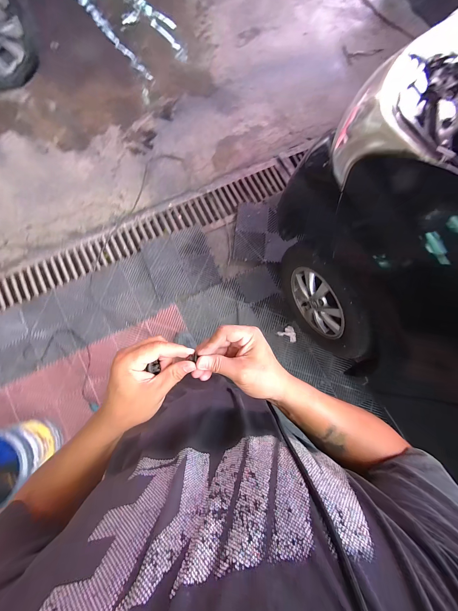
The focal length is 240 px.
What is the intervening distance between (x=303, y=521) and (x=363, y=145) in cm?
81.5

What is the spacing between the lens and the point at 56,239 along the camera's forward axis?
1.398 m

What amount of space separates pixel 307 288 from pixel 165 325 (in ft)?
2.617

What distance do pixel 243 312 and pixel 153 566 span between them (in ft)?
4.128

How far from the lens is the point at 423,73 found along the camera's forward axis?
682 mm

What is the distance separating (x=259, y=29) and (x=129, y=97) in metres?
1.126

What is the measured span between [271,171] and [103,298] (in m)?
1.373

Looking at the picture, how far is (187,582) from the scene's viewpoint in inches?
6.58

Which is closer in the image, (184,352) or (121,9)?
(184,352)

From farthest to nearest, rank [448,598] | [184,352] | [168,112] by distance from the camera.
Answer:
[168,112] > [184,352] > [448,598]

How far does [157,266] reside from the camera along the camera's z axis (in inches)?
55.48

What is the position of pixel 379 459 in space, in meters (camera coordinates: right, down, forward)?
(0.205, 0.208, 0.327)

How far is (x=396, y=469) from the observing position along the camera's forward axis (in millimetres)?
299

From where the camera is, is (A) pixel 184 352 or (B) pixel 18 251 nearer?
(A) pixel 184 352

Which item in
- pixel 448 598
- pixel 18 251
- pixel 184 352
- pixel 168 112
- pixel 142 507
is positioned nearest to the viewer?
pixel 448 598

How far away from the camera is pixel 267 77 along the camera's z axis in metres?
1.760

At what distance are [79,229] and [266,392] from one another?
1589 mm

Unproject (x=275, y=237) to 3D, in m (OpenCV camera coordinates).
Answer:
(0.289, -0.426, 1.495)

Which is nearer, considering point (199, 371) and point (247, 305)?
point (199, 371)

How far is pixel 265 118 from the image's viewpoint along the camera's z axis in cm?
171.4

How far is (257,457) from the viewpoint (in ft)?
0.857

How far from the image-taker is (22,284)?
1360 mm

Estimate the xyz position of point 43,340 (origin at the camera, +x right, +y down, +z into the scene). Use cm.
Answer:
(-100.6, 18.9, 129.9)
